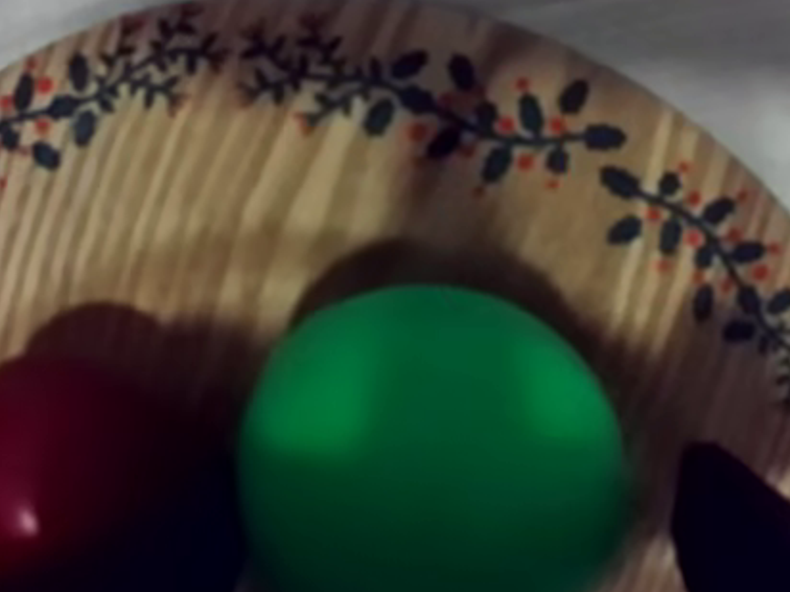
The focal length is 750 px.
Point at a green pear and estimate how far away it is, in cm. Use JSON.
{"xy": [434, 462], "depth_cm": 10.0}
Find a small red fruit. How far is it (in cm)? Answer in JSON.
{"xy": [35, 462], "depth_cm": 10.1}
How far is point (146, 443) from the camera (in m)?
0.116
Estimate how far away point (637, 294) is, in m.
0.140
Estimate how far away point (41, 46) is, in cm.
12.3
